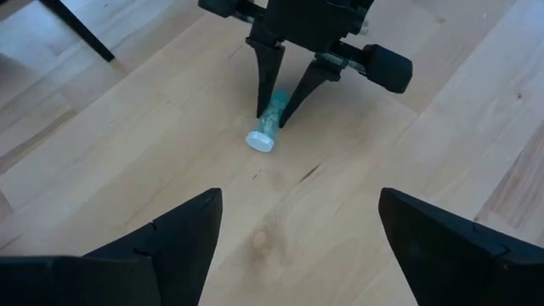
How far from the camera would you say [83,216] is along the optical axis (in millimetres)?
268

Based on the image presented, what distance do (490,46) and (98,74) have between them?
0.460 meters

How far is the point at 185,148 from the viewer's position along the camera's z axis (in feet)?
0.943

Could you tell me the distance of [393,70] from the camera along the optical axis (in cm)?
22.5

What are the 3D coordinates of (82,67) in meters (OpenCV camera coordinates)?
(-0.237, -0.109, 0.335)

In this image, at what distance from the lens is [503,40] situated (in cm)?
31.2

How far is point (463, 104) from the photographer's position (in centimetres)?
28.5

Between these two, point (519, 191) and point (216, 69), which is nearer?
point (519, 191)

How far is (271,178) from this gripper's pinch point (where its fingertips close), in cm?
16.1

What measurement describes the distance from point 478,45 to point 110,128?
0.426m

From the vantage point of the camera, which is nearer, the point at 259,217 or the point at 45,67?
the point at 259,217

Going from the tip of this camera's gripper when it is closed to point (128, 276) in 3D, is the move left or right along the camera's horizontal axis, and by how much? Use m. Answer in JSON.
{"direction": "left", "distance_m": 0.038}

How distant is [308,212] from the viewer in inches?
10.09

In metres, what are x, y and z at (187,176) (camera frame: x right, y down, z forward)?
(-0.087, 0.021, 0.276)

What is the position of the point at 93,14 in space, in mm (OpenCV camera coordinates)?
(-245, -191, 367)

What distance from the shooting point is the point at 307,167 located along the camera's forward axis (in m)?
0.272

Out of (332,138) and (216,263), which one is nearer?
(216,263)

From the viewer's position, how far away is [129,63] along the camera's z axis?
333 mm

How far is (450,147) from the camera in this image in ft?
0.886

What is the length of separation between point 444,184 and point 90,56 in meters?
0.427

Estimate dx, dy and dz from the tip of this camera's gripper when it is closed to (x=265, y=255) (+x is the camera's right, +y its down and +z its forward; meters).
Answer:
(-0.018, 0.070, 0.135)

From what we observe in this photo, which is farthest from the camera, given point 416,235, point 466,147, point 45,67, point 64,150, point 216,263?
point 45,67

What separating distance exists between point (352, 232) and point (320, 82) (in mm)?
138

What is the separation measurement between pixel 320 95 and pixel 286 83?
4.1 centimetres

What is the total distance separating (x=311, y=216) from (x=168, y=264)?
20.0 cm

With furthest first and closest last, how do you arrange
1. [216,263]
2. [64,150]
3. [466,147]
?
[64,150], [466,147], [216,263]

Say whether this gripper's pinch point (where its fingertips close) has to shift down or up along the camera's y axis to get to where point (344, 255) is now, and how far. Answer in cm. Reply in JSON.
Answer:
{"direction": "down", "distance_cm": 6.8}
